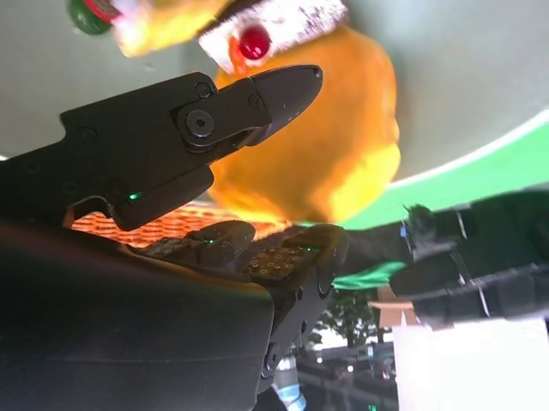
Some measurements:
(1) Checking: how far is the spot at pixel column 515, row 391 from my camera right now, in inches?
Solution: 74.5 in.
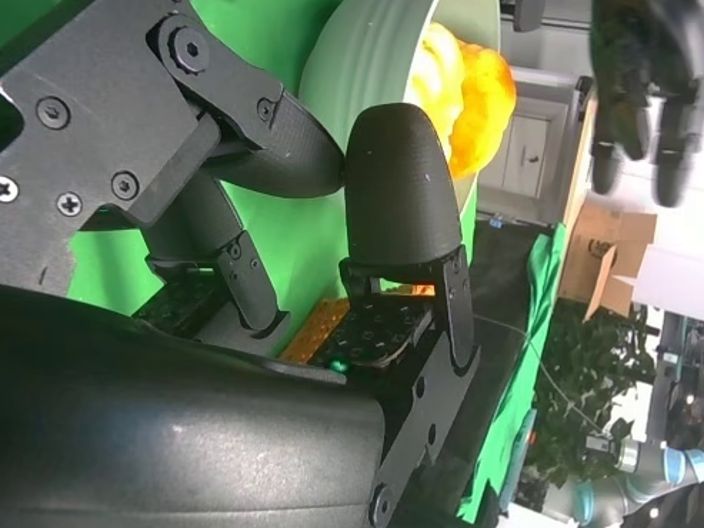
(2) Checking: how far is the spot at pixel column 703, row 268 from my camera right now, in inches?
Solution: 98.3 in.
